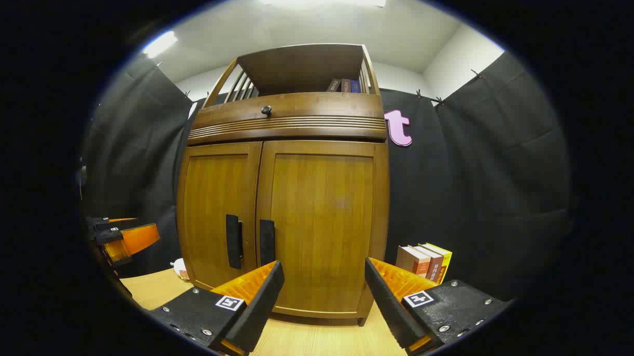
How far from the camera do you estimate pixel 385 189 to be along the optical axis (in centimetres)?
31.6

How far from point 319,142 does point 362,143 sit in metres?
0.093

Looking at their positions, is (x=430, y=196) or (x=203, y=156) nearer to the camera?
(x=203, y=156)

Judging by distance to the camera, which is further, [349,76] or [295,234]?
[349,76]

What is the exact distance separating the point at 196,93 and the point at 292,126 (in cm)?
152.6

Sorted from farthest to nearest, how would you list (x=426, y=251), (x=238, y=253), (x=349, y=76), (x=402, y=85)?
(x=402, y=85) → (x=349, y=76) → (x=426, y=251) → (x=238, y=253)

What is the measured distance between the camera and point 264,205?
1.121 feet

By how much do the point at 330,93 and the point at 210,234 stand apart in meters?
0.518

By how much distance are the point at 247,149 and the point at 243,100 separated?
19.0 cm

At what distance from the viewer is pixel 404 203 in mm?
793

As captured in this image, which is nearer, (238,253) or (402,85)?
(238,253)

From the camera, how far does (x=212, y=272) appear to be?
1.087ft

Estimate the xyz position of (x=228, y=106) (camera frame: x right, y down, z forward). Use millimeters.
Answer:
(-262, -244, 402)

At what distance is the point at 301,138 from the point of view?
365mm

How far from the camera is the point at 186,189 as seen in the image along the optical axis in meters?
0.372

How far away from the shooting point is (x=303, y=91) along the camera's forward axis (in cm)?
84.1

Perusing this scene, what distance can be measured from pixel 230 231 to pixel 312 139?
0.947ft

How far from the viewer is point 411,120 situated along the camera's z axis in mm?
894

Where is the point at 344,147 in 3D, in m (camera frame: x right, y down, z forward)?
(0.058, -0.073, 0.342)

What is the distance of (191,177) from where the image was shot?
1.232 feet

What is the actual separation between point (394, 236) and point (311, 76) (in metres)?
1.039

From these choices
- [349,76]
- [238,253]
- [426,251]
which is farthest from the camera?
[349,76]

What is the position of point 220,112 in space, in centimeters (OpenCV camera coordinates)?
(-29.1, -22.7, 40.1)
